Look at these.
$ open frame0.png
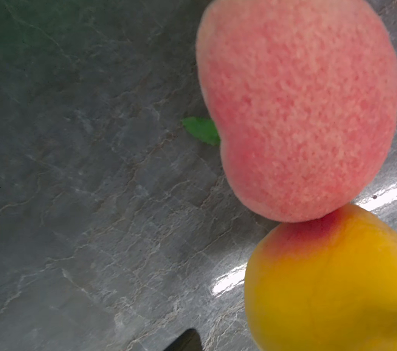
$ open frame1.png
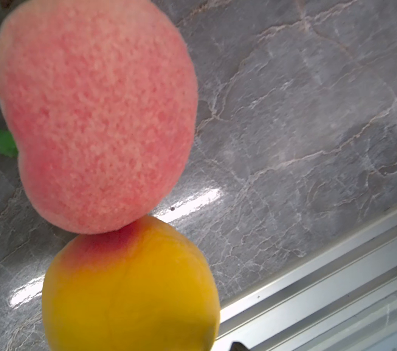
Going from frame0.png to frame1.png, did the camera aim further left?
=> no
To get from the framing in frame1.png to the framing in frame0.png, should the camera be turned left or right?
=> left
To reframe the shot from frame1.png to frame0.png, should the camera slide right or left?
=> left
